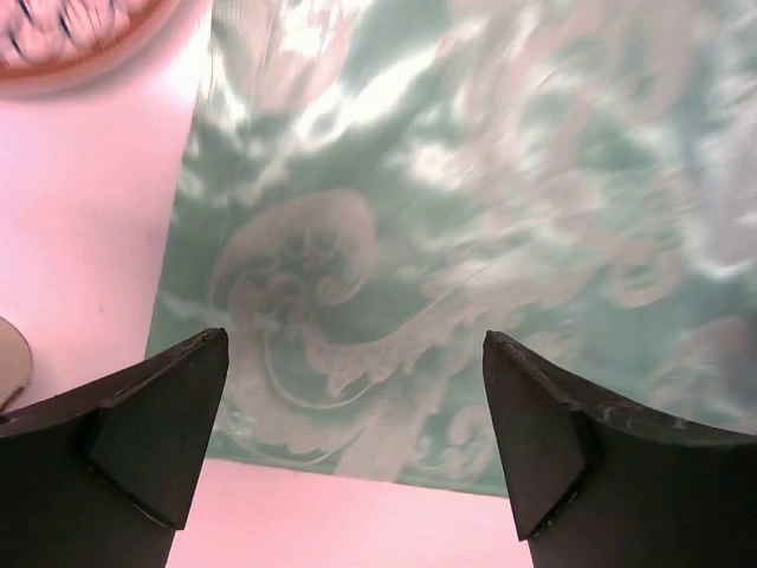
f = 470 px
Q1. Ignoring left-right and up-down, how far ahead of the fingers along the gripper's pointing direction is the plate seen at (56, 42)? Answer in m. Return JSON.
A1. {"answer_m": 0.136}

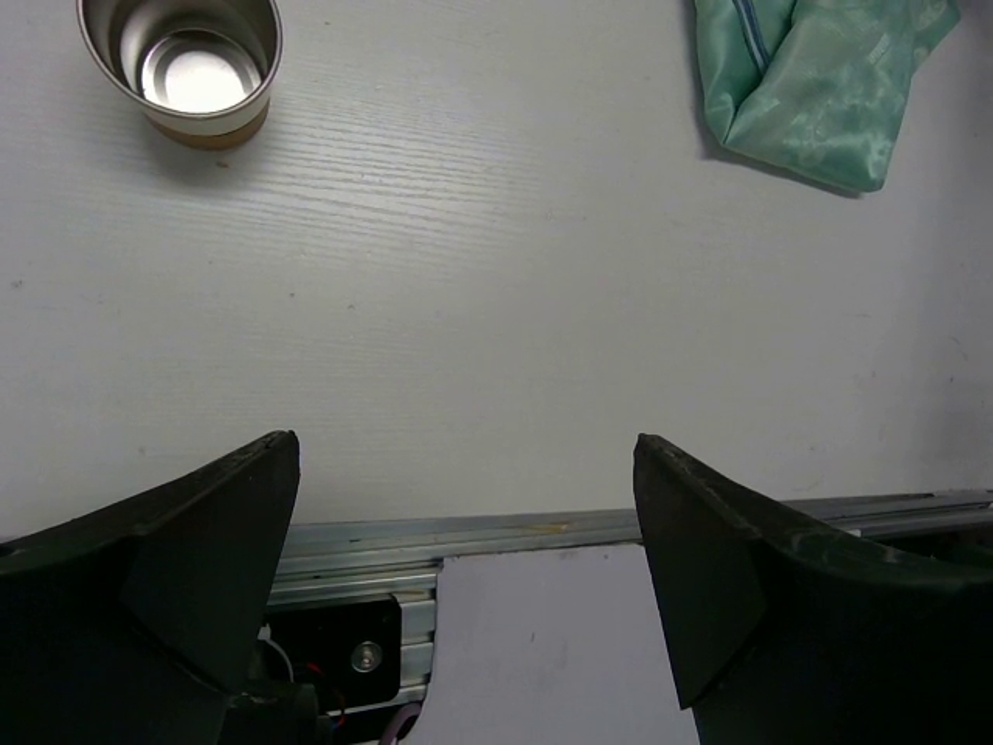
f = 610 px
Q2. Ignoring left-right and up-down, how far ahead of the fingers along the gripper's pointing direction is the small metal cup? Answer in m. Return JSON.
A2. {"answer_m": 0.255}

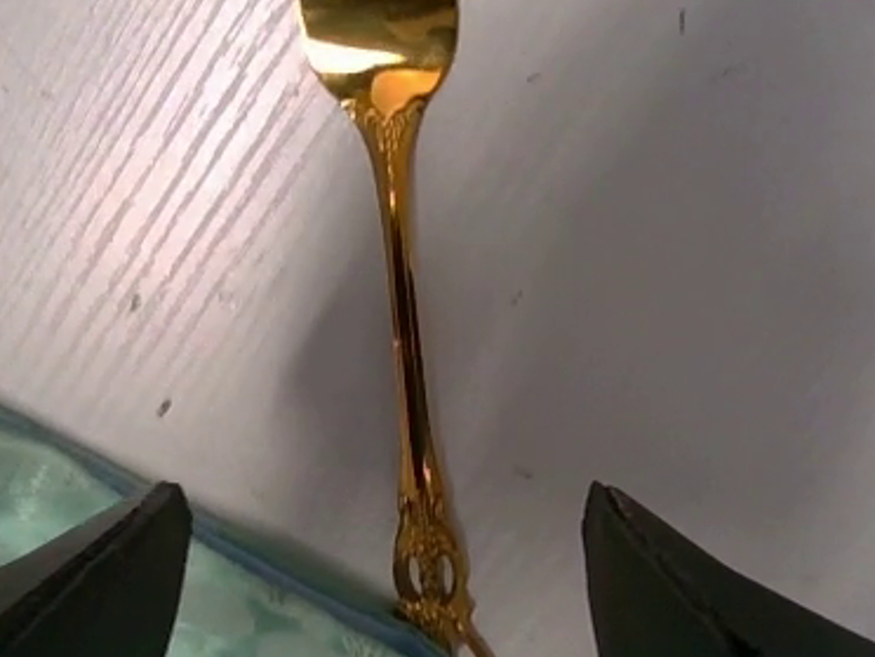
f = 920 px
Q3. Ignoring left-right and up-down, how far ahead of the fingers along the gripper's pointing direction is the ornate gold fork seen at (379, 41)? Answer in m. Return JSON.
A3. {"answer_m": 0.065}

